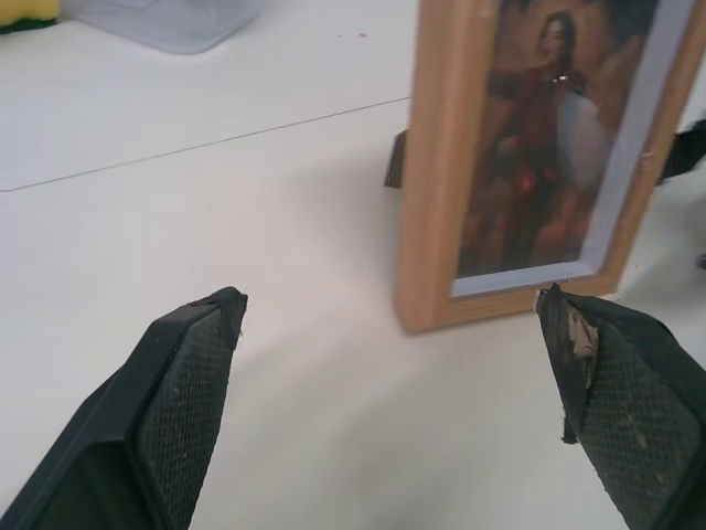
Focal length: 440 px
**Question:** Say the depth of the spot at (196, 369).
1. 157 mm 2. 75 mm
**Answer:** 2

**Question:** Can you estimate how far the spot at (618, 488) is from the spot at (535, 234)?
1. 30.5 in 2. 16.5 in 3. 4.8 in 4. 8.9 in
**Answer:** 3

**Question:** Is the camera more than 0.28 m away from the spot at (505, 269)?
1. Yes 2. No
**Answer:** 2

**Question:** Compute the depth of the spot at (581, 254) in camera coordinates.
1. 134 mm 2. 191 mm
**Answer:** 2

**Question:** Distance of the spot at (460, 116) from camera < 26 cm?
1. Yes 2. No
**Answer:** 1

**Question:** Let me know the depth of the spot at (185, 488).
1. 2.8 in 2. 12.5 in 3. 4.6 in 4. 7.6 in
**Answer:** 1

